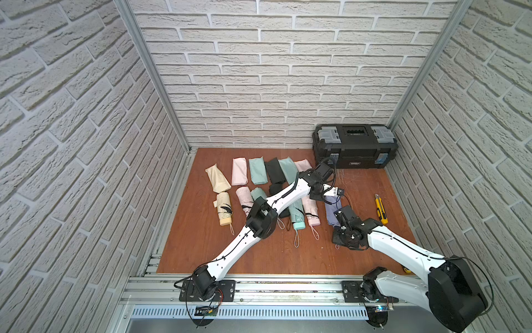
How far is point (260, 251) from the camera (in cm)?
85.3
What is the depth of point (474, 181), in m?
0.666
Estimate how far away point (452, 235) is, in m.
0.752
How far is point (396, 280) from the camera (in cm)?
58.4
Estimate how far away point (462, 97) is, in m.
0.715
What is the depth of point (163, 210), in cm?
101.5
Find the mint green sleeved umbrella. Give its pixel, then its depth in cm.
(257, 169), 111.7 cm
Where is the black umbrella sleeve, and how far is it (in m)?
(275, 173), 1.098 m
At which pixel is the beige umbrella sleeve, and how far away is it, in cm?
(219, 183), 104.0 cm
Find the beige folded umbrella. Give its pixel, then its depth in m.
(222, 203), 0.947 m
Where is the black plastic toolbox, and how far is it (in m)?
(365, 146), 1.020 m
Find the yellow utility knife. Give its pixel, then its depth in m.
(380, 210), 0.956 m
